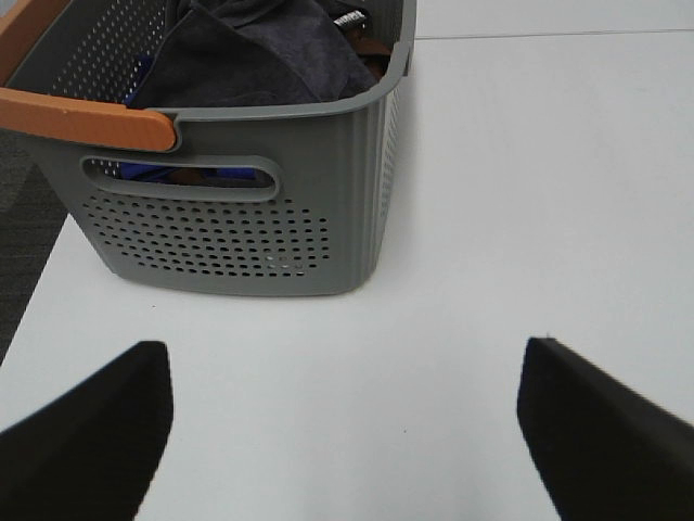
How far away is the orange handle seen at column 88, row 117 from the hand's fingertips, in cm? About 23.8 cm.
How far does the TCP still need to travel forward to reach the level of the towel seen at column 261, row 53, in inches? Estimated 15.2 in.
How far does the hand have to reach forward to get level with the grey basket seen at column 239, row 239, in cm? 24.9 cm or so.
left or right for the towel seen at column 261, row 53 Left!
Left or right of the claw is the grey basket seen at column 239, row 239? Easy: left.
